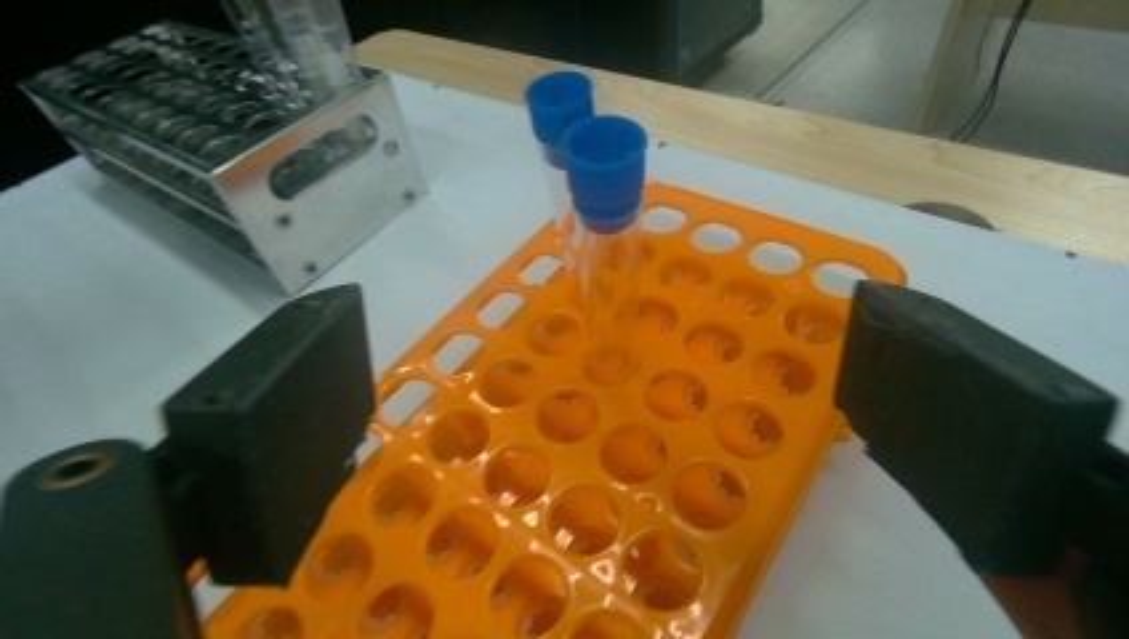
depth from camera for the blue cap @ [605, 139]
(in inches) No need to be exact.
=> 5 inches.
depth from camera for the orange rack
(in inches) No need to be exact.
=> 6 inches.
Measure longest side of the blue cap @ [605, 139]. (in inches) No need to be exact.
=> 1 inch.
